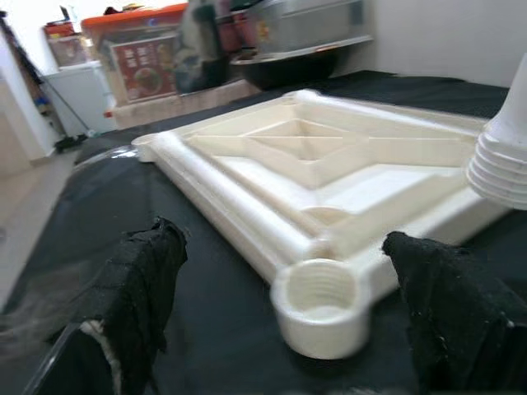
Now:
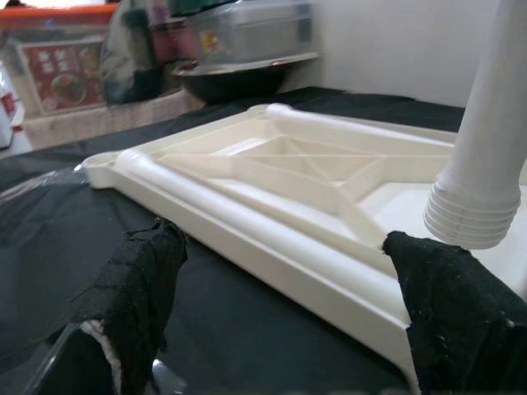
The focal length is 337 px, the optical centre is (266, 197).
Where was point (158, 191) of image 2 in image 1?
[174, 164]
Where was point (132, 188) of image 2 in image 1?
[161, 162]
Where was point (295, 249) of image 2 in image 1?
[243, 212]
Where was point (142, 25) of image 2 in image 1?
[210, 19]
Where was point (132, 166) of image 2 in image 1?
[164, 145]
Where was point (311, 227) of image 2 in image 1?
[266, 196]
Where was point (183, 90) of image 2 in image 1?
[243, 77]
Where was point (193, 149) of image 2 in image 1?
[221, 131]
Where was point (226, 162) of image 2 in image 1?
[239, 142]
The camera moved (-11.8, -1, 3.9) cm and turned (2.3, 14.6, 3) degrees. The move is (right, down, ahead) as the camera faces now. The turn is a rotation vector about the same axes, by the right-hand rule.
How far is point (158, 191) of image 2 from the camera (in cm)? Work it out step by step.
Match in image 1: (174, 164)
Lens distortion: small
Without the rotation = (174, 164) rotated by (-2.3, -14.6, -3) degrees = (71, 183)
Shift in x = 71 − 158 = -87 px
Pixels from centre = 71 − 266 = -195 px
Depth = (focal length × move right − pixels from centre × move ahead) ÷ shift = (337 × (-11.8) − (-195) × 3.9) ÷ (-87) = (-3976.6 − (-760.5)) ÷ (-87) = -3216.1 ÷ (-87) = 37.0 cm
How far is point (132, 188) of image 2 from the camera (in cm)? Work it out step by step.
Match in image 1: (161, 162)
Lens distortion: small
Without the rotation = (161, 162) rotated by (-2.3, -14.6, -3) degrees = (55, 181)
Shift in x = 55 − 132 = -77 px
Pixels from centre = 55 − 266 = -211 px
Depth = (focal length × move right − pixels from centre × move ahead) ÷ shift = (337 × (-11.8) − (-211) × 3.9) ÷ (-77) = (-3976.6 − (-822.9)) ÷ (-77) = -3153.7 ÷ (-77) = 41.0 cm
